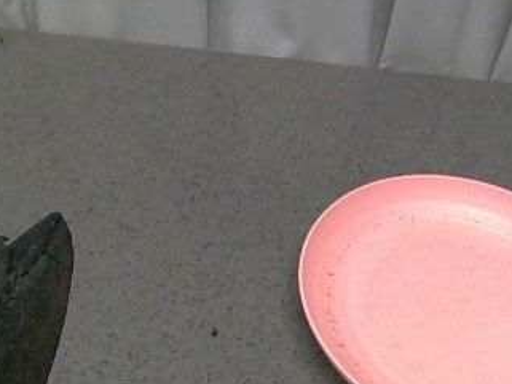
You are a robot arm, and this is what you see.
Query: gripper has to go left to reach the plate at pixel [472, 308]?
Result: no
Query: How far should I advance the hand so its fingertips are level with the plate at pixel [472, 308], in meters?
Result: Something like 0.238 m.
